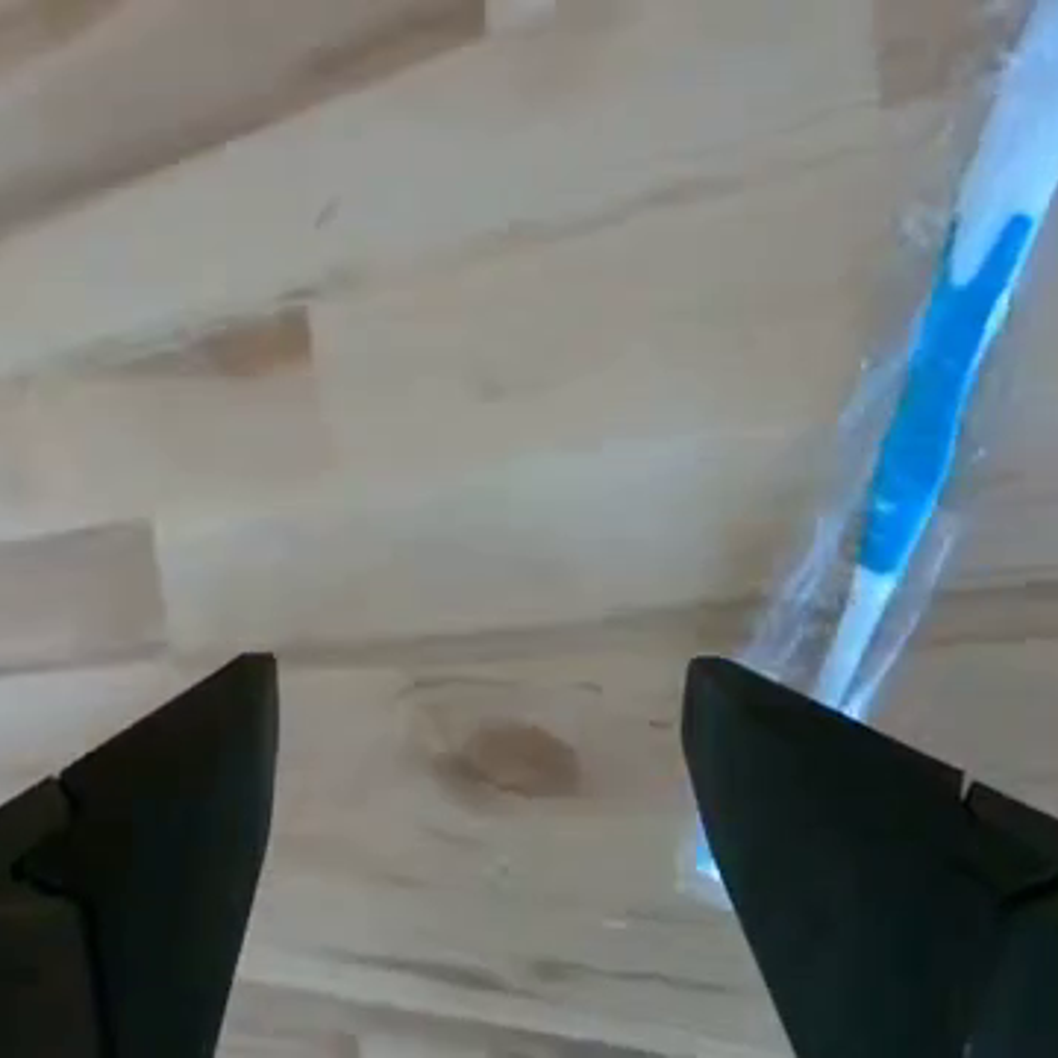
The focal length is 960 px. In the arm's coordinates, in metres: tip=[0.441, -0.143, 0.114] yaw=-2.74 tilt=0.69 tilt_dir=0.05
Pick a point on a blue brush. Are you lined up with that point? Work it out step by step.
Blue brush: pixel (933, 412)
Spot straight below the gripper: (774, 587)
Offset right in the image ≈ 0.026 m
Offset up in the image ≈ 0.033 m
Image right, in the arm's axes = (cos(yaw), sin(yaw)) = (cos(-2.74), sin(-2.74)) = (-0.920, -0.391)
Image up, in the arm's axes = (-sin(yaw), cos(yaw)) = (0.391, -0.920)
Move = offset right * image right + offset up * image up = 0.026 * (-0.920, -0.391) + 0.033 * (0.391, -0.920) = (-0.011, -0.041) m
Goal = tip + move = (0.441, -0.143) + (-0.011, -0.041) = (0.430, -0.184) m
Length of the move = sqrt((-0.011)^2 + (-0.041)^2) = 0.042 m
Lined up (within 0.02 m)? 0.042 >= 0.02, so no
